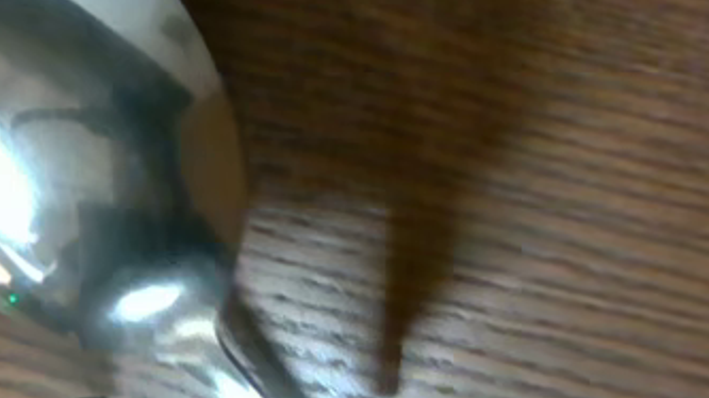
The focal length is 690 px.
Relative to the camera, is point (633,394) farther off than point (350,162)? yep
Which sits further from the lens, point (565,224) or point (130,11)? point (565,224)
From this vantage point, how far off is point (695,39) (m)? A rough figure will do. Digits only. 0.10
What's the distance from my viewpoint to point (139,194) (m)? A rough figure will do. Digits only. 0.08
How far away does point (695,254) sit from the point where this was shot (m)? A rough figure will do. Digits only. 0.11
How far is point (350,162) to point (633,394) (m)? A rough figure will do. Digits only. 0.06
